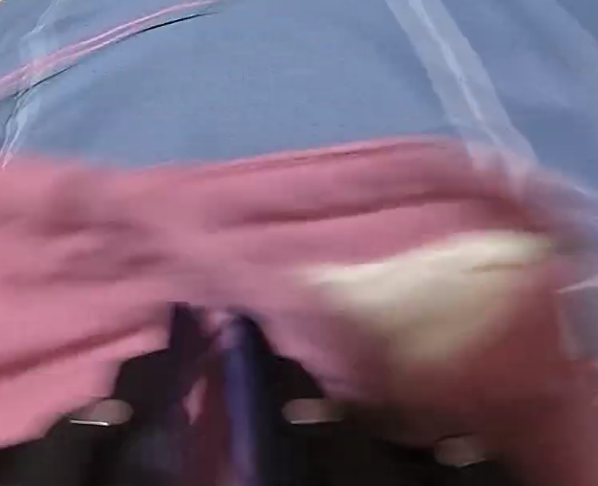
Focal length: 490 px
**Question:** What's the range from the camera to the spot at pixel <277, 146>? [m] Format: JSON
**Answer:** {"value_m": 0.237}

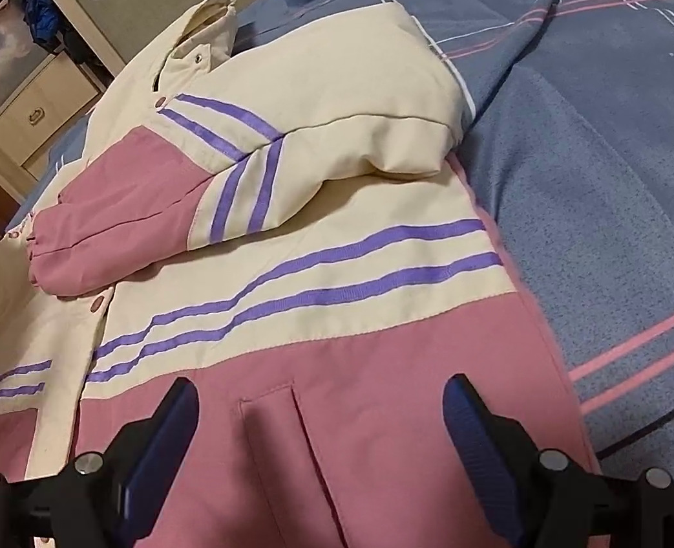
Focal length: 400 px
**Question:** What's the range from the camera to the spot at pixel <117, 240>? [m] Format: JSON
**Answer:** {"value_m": 0.239}

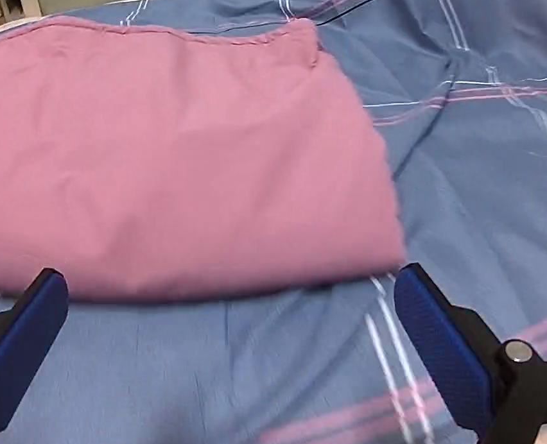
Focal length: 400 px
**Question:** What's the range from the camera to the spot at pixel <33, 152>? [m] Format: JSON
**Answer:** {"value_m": 0.255}

